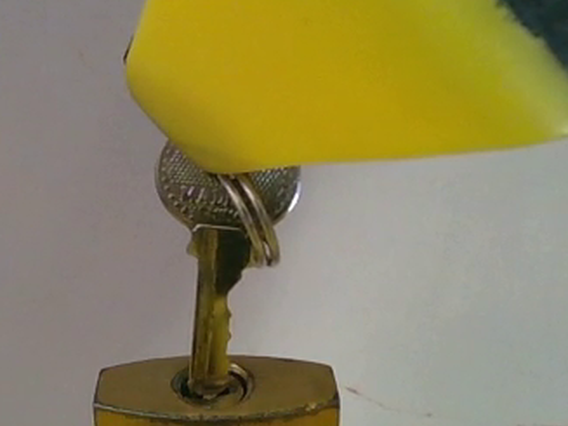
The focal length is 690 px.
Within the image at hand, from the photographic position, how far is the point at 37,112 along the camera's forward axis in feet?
0.957

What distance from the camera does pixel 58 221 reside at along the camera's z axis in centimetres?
26.3

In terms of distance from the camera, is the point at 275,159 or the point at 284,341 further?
the point at 284,341

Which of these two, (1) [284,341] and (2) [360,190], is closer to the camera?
(1) [284,341]

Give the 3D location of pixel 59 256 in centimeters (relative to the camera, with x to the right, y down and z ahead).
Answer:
(-8.6, 1.7, 25.6)

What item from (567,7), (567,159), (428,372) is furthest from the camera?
(567,159)

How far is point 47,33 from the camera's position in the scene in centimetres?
31.3

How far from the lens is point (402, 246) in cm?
23.5

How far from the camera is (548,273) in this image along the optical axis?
0.222 m

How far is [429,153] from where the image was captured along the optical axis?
5.5 cm

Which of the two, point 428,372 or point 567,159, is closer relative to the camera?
point 428,372

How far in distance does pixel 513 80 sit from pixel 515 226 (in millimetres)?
193

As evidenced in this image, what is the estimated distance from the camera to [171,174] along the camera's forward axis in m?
0.080

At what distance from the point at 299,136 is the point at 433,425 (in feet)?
0.549

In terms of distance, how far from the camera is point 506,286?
223 mm

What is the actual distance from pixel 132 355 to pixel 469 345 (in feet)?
0.364

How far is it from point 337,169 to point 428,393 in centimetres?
8.5

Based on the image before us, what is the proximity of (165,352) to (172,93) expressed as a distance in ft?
0.585

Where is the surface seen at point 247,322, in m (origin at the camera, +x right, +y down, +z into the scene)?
(-0.013, 0.037, 0.231)

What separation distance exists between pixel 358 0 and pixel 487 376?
0.184m

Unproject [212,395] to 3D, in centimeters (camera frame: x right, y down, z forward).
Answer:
(-0.9, 2.3, 8.4)

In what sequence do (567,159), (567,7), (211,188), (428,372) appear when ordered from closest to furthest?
(567,7) < (211,188) < (428,372) < (567,159)

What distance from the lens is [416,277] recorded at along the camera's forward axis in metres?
0.229
